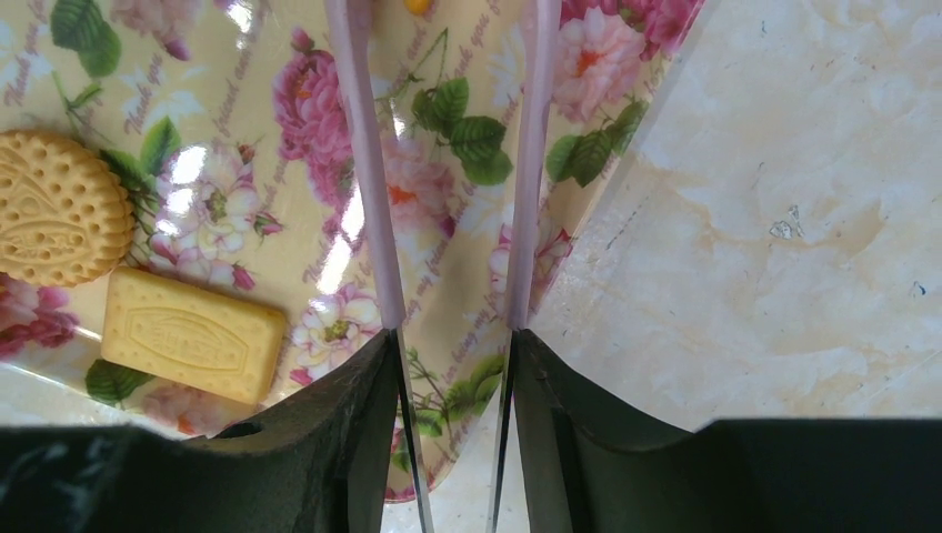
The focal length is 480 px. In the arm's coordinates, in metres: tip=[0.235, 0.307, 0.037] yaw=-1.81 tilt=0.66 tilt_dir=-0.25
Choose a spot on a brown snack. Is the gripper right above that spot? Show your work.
Brown snack: pixel (67, 219)
Spot straight below the gripper: (458, 318)
Offset right in the image ~ -0.118 m
Offset up in the image ~ 0.035 m
Image right, in the arm's axes = (cos(yaw), sin(yaw)) = (cos(-1.81), sin(-1.81)) = (-0.237, -0.972)
Image up, in the arm's axes = (-sin(yaw), cos(yaw)) = (0.972, -0.237)
Move = offset right * image right + offset up * image up = -0.118 * (-0.237, -0.972) + 0.035 * (0.972, -0.237) = (0.062, 0.106) m
Target = tip + move = (0.235, 0.307) + (0.062, 0.106) = (0.297, 0.413) m
Length of the move = sqrt(0.062**2 + 0.106**2) = 0.123 m
Lined up (within 0.02 m)? 0.123 >= 0.02, so no
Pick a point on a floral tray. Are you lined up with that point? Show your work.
Floral tray: pixel (188, 83)
Spot straight below the gripper: (458, 318)
Offset right in the image ~ -0.081 m
Offset up in the image ~ 0.075 m
Image right, in the arm's axes = (cos(yaw), sin(yaw)) = (cos(-1.81), sin(-1.81)) = (-0.237, -0.972)
Image up, in the arm's axes = (-sin(yaw), cos(yaw)) = (0.972, -0.237)
Move = offset right * image right + offset up * image up = -0.081 * (-0.237, -0.972) + 0.075 * (0.972, -0.237) = (0.092, 0.061) m
Target = tip + move = (0.235, 0.307) + (0.092, 0.061) = (0.327, 0.368) m
Length of the move = sqrt(0.092**2 + 0.061**2) = 0.110 m
Lined up (within 0.02 m)? 0.110 >= 0.02, so no
